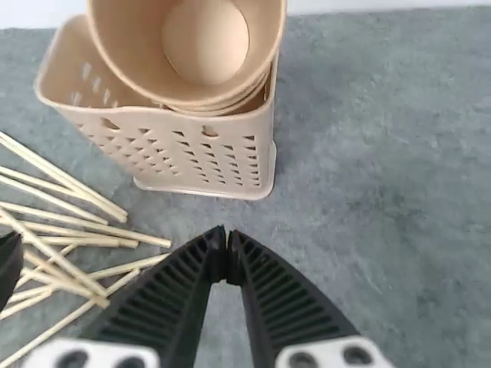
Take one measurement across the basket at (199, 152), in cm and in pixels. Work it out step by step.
Actual span: about 14.8 cm
Edges: (34, 85), (271, 136)
Span in the image = sqrt((271 - 34)^2 + (136 - 85)^2) = 242 px
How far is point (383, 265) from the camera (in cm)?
31.2
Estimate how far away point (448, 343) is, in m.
0.286
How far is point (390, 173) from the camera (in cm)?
34.5
